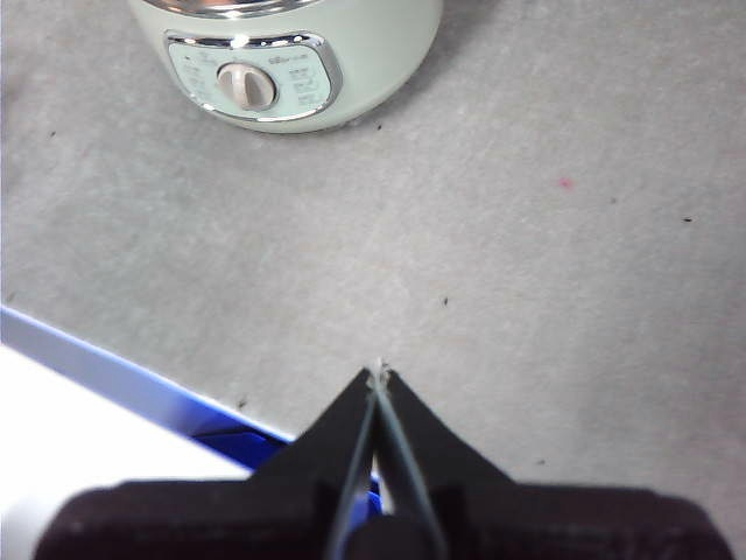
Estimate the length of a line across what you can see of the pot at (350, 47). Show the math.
Actual span ~ 19.2 cm
Edges: (166, 67), (419, 67)
Span in pixels = 419 - 166 = 253 px
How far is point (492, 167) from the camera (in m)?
0.418
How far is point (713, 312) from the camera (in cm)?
35.9
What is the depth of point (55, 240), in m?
0.436
